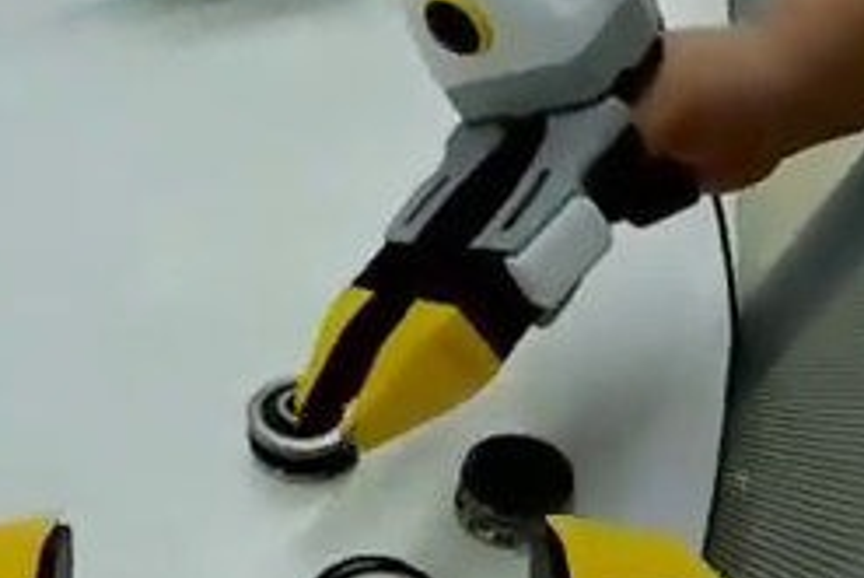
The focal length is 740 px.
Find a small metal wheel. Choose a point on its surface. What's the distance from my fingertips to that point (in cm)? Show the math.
Where the fingertips would meet: at (353, 536), depth ≈ 11.6 cm
Small metal wheel: at (306, 457), depth ≈ 25.8 cm
Forward = object depth - fingertip depth = 25.8 - 11.6 = 14.2 cm
Right of the fingertips ≈ -1.3 cm
Down from the fingertips ≈ 3.9 cm
Straight-line distance = √(forward² + right² + down²) = √(14.2² + (-1.3)² + 3.9²) = 14.8 cm
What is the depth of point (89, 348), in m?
0.324
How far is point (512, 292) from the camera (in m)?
0.217
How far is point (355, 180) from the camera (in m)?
0.486
